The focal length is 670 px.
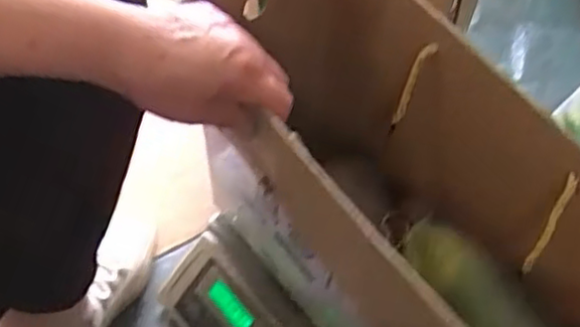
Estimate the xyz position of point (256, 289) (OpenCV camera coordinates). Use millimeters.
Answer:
(-32, 122, 647)

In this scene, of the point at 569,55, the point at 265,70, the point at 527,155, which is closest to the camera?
the point at 265,70

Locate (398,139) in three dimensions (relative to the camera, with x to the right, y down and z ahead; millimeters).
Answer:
(95, -20, 585)

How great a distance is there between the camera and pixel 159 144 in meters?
0.791

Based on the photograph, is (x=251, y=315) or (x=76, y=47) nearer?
(x=76, y=47)

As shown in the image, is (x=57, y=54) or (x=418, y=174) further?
(x=418, y=174)

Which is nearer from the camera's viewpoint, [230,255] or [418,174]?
[418,174]

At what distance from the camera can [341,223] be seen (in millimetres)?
396

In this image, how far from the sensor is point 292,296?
608mm

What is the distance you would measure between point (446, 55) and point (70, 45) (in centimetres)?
25.3

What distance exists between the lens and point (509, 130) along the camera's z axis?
0.464m

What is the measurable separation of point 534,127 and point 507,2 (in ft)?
2.071

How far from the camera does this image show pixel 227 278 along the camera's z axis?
66.8cm

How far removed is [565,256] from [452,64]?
15.5 cm

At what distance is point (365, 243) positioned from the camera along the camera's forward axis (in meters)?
0.377

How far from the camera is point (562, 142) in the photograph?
0.417 metres

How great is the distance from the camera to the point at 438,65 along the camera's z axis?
0.490 metres

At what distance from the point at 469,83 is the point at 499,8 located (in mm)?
593

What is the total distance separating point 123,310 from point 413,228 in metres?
0.344

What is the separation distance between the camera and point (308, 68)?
1.940ft

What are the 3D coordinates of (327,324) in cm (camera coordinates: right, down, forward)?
(3.2, 13.8, 56.9)

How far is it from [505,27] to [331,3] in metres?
0.553

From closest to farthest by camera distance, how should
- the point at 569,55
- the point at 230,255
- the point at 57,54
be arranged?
the point at 57,54
the point at 230,255
the point at 569,55
